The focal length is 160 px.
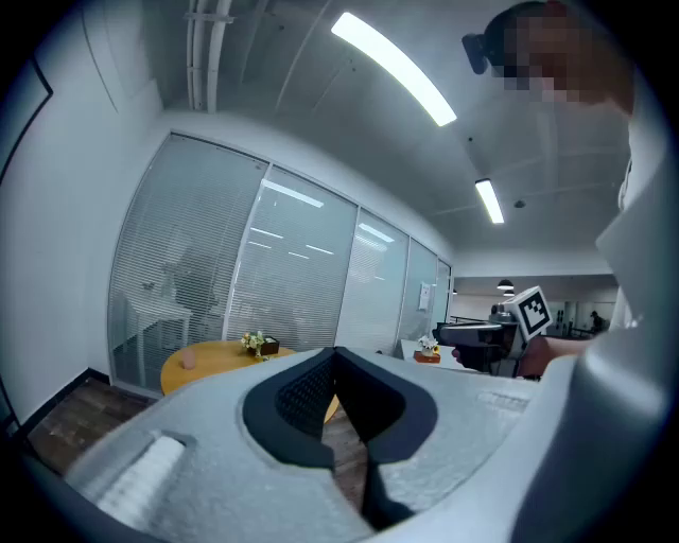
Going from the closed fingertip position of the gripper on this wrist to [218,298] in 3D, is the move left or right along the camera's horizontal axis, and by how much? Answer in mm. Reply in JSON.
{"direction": "left", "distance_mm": 973}

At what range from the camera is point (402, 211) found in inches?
96.76

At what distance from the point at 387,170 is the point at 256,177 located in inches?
80.90

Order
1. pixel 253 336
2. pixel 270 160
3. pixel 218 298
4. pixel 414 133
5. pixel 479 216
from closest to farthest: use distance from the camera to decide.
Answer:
pixel 253 336
pixel 218 298
pixel 270 160
pixel 414 133
pixel 479 216

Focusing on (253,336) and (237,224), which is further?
(237,224)

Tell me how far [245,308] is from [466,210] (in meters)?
4.243

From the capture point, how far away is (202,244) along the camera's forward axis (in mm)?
1078

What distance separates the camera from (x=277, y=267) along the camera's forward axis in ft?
4.638

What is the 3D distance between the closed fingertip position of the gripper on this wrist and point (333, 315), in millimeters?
1662

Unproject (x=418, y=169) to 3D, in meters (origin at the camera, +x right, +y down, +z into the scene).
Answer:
(1.511, -1.822, 2.436)

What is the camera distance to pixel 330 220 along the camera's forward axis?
172.0 cm

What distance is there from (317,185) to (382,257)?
1.244m

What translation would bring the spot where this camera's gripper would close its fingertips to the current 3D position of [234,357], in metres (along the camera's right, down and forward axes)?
(-0.669, 0.534, 0.768)

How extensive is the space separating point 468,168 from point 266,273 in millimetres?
3425

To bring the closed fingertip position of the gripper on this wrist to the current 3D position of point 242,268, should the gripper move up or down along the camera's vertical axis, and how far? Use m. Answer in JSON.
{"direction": "up", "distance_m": 0.058}

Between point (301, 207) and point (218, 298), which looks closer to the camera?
point (218, 298)

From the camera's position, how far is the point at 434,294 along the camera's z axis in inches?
117.88

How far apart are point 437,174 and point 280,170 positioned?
2654 millimetres

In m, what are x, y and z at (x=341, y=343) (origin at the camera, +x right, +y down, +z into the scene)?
(0.068, 0.852, 1.745)

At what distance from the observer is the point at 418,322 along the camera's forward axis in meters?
2.636

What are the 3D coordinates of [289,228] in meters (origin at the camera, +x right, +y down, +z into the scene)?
(-0.441, -0.392, 1.476)

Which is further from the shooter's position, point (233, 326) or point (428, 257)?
point (428, 257)

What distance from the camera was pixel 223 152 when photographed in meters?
1.119

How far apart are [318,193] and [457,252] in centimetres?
391.5

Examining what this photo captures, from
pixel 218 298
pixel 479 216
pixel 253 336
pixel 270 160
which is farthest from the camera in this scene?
pixel 479 216

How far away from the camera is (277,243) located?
1416 mm

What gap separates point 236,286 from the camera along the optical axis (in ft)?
4.003
